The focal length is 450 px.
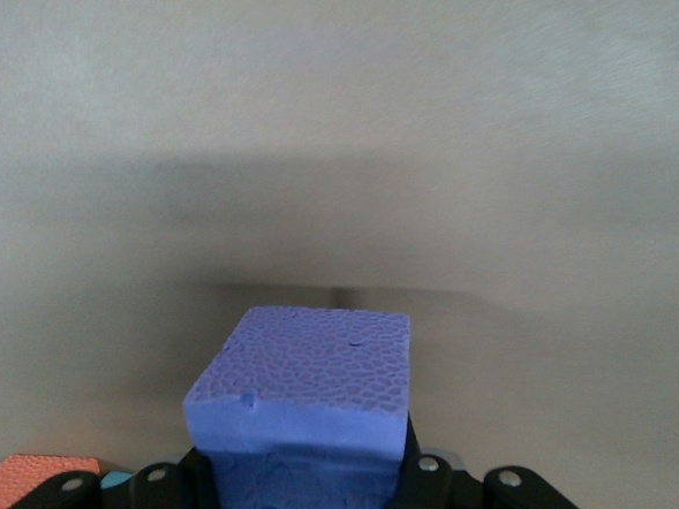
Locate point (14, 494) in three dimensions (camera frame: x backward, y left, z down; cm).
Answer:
(-24.8, 18.2, 13.4)

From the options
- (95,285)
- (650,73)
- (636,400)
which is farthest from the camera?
(95,285)

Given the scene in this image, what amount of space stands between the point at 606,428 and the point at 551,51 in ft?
0.565

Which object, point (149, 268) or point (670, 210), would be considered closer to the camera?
point (670, 210)

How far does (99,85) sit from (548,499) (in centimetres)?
22.9

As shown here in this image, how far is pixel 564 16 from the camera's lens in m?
0.166

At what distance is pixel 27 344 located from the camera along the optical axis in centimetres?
25.2

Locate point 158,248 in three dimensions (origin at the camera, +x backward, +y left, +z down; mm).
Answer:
(-220, 89, -3)

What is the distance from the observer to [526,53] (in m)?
0.172

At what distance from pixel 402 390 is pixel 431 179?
107mm

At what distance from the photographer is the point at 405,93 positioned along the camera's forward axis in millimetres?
183

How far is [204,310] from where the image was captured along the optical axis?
0.225 metres

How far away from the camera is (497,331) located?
204 mm

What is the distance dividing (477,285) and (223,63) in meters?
0.147

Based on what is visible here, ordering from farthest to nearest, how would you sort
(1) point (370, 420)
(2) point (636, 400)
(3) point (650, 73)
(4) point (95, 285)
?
1. (4) point (95, 285)
2. (2) point (636, 400)
3. (3) point (650, 73)
4. (1) point (370, 420)

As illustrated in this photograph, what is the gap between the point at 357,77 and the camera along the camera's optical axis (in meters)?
0.184

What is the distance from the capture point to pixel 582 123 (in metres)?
0.175

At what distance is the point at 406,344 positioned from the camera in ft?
0.432

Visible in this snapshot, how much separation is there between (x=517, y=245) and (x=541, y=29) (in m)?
0.085

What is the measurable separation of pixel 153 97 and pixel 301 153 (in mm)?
72

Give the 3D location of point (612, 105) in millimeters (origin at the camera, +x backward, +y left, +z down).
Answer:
(-171, -106, -58)

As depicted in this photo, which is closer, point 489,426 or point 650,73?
point 650,73

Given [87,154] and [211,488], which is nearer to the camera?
[211,488]
